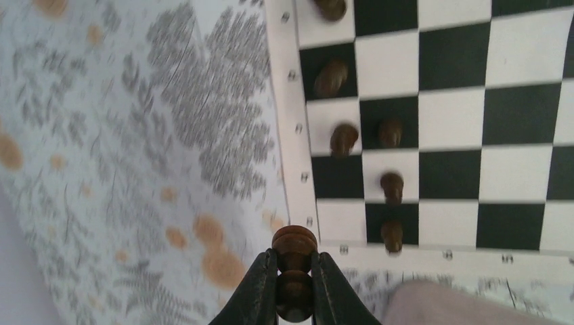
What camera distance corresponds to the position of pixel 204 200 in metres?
0.26

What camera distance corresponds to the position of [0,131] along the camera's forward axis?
0.30m

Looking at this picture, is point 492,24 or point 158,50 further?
point 158,50

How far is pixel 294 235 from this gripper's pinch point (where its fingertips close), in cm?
1.1

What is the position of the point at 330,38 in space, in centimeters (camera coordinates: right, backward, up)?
(2.7, -18.8, 7.9)

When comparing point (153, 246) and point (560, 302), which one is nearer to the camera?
point (560, 302)

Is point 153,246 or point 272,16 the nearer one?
point 272,16

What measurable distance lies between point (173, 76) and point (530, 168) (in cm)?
25.6

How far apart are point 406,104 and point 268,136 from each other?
0.325ft

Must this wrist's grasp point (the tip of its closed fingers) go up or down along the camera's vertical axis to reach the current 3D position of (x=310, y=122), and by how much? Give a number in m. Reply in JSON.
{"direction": "up", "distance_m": 0.063}

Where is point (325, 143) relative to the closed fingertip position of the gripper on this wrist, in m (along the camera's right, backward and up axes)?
(0.025, -0.116, 0.048)

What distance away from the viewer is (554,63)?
161 mm

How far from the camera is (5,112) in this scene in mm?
292

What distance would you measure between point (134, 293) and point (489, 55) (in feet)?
1.27

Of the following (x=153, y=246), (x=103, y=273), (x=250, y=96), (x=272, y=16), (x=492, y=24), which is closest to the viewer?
(x=492, y=24)

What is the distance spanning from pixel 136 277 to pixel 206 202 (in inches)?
5.50

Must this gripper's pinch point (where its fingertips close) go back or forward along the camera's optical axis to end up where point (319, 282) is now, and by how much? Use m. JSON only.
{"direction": "back", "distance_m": 0.025}

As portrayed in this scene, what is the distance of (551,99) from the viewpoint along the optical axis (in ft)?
0.55

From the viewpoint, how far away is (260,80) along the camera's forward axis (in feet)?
0.69

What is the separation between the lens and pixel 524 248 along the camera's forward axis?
195mm

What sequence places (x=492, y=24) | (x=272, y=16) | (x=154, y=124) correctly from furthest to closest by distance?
(x=154, y=124), (x=272, y=16), (x=492, y=24)

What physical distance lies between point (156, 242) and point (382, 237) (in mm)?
217

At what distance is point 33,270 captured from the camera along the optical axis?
358 millimetres

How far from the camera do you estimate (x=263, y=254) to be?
0.288ft

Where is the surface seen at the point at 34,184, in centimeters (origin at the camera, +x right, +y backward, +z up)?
(-27.5, -31.4, -2.5)

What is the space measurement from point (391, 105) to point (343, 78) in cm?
3.6

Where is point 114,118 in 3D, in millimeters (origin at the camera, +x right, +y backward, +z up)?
(-154, -258, 38)
